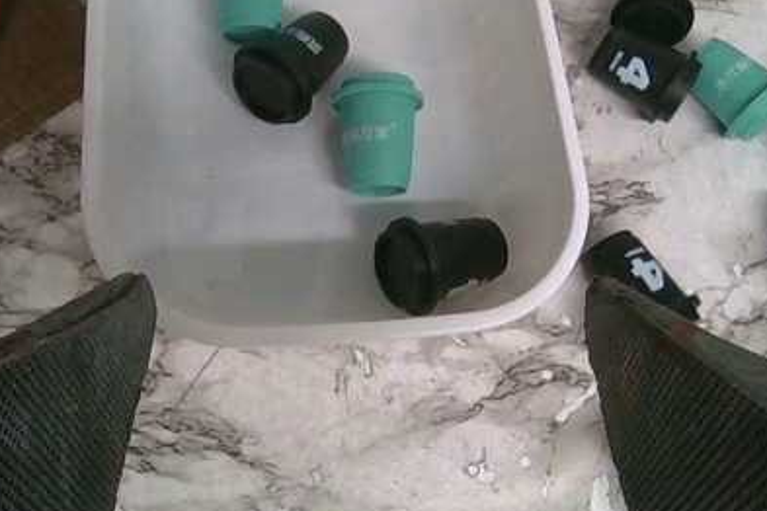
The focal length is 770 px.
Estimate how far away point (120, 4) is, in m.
0.27
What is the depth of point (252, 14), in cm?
30.5
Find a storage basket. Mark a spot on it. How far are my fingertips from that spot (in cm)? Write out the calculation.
Where the fingertips would meet: at (342, 292), depth: about 15.0 cm
Storage basket: at (161, 168), depth: about 29.7 cm
Ahead = object depth - fingertip depth = 29.7 - 15.0 = 14.7 cm
Right of the fingertips: about -7.7 cm
Down from the fingertips: about -3.0 cm
Total distance = sqrt(ahead^2 + right^2 + down^2) = sqrt(14.7^2 + (-7.7)^2 + (-3.0)^2) = 16.9 cm
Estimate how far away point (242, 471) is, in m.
0.27
